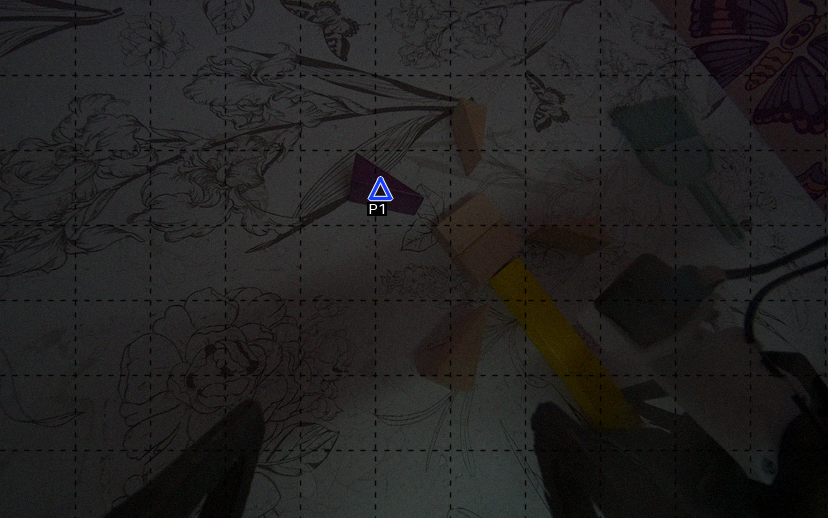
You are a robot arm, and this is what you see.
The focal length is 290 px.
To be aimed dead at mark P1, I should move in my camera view up.
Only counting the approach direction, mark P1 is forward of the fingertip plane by 16.0 centimeters.
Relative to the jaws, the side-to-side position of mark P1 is 1.5 centimeters to the left.
